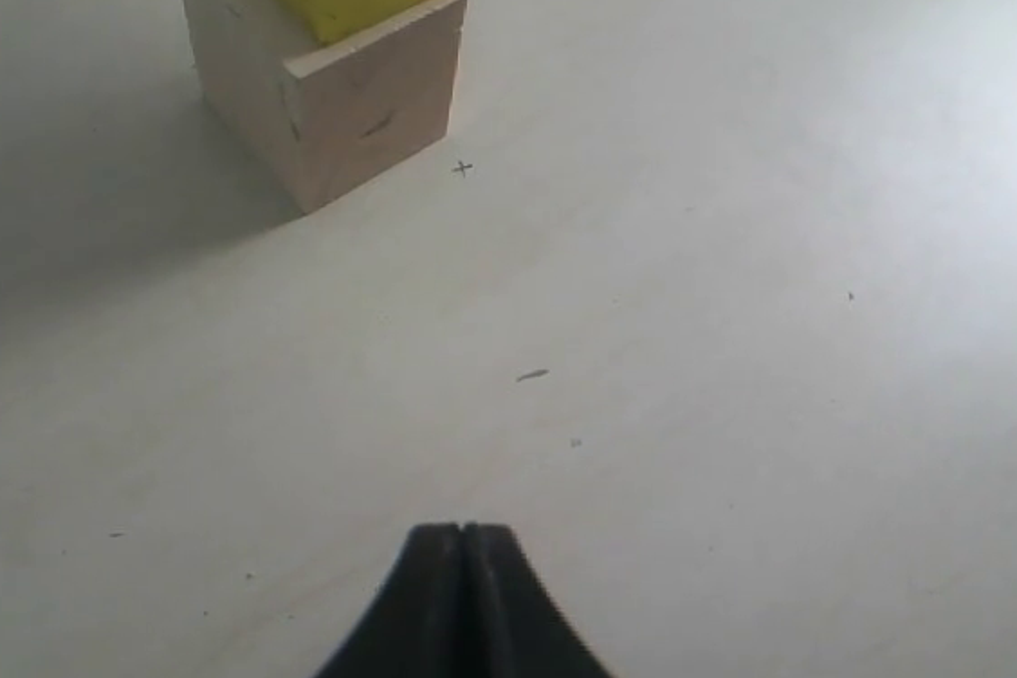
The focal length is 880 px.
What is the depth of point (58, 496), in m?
0.31
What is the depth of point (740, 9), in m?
0.46
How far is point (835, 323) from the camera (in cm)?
38.0
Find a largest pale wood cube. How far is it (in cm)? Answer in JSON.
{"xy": [332, 114], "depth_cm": 33.5}
